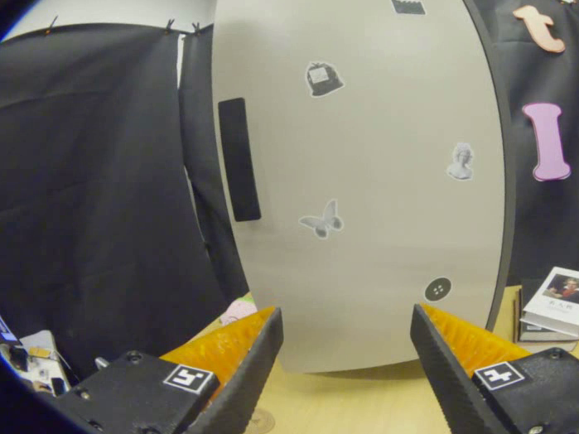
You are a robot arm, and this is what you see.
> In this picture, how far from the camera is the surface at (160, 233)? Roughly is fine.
33 inches.
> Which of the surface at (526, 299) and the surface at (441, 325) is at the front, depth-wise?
The surface at (441, 325).
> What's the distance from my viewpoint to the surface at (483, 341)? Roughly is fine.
3 inches.
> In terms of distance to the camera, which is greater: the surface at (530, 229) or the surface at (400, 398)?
The surface at (530, 229).
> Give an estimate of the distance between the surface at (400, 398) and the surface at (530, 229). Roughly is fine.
27 inches.
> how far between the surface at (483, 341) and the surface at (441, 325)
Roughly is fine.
1 inch.
